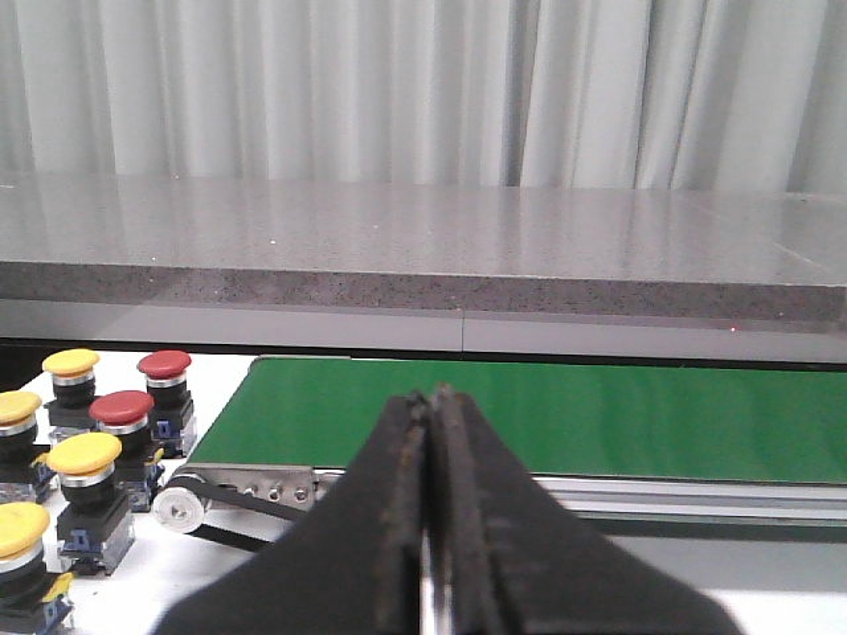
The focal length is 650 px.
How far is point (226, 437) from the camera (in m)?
0.40
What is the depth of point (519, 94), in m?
1.21
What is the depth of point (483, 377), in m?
0.48
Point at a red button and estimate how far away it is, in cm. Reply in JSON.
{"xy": [164, 364], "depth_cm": 48.7}
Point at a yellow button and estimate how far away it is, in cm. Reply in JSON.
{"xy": [85, 454], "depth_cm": 36.9}
